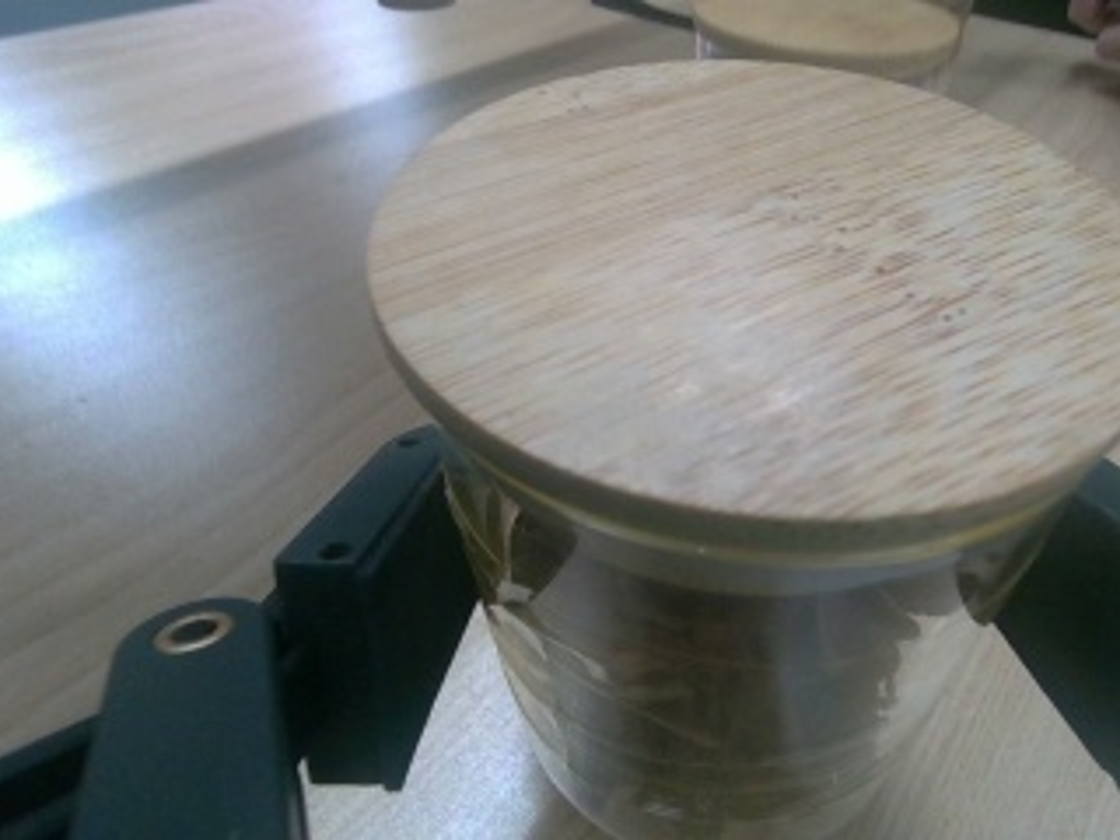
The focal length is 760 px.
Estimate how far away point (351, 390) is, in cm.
20.6
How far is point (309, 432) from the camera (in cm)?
19.4
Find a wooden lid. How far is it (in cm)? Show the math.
Position in the image: (890, 40)
Edge pixels: (712, 40), (957, 40)
Apparent span = 957 - 712 = 245 px
Actual span ≈ 6.0 cm
Depth = focal length * actual span / apparent span = 760 * 6.0 / 245 = 18.6 cm
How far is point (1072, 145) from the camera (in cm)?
35.2
